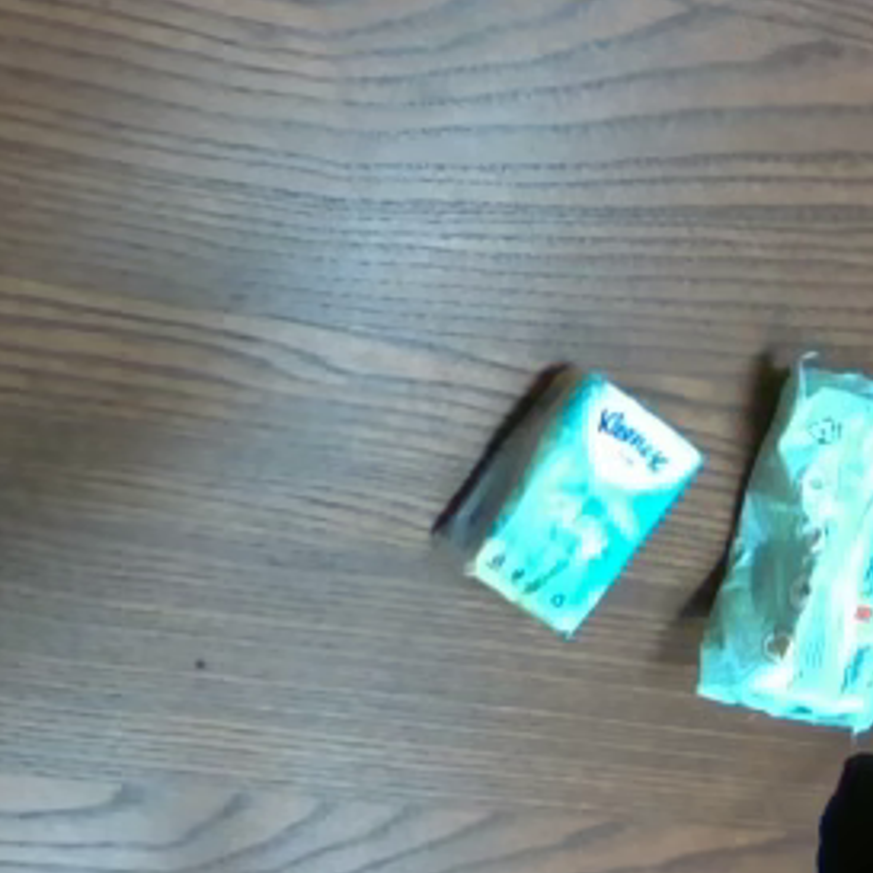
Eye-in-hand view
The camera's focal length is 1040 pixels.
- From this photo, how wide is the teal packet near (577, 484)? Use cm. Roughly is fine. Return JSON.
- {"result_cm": 7}
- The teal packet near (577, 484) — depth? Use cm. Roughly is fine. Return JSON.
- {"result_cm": 32}
